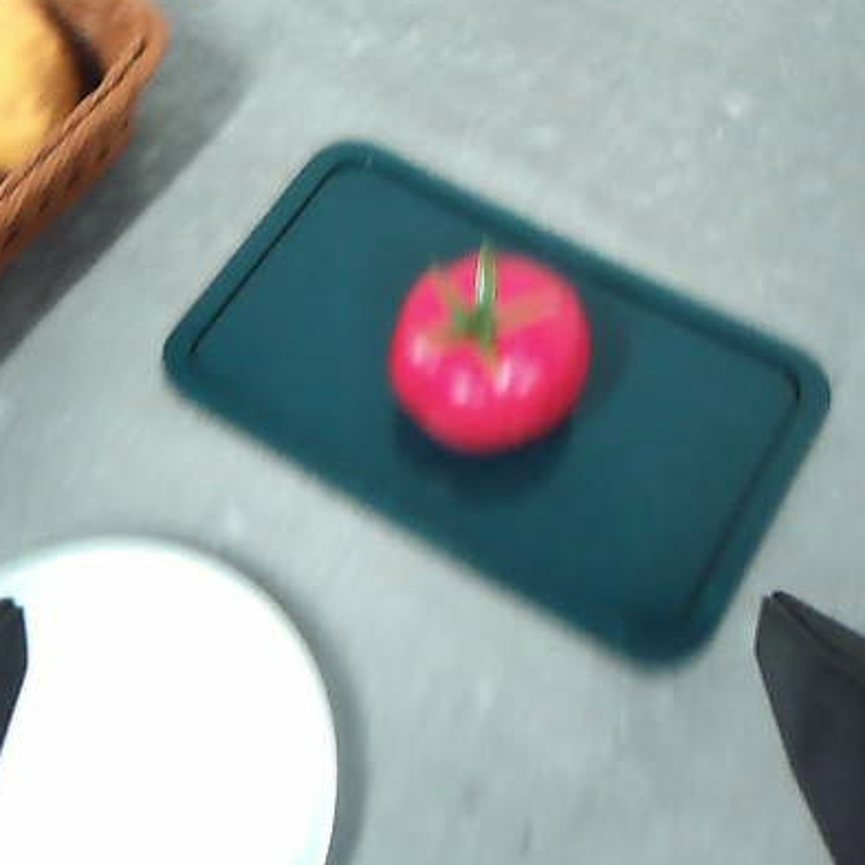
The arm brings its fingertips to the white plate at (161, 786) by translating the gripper 0.087 m left, 0.204 m down and 0.192 m forward.
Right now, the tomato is 0.258 m from the gripper tips.
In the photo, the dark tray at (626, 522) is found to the right of the gripper.
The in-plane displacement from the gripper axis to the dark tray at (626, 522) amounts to 0.097 m right and 0.128 m down.
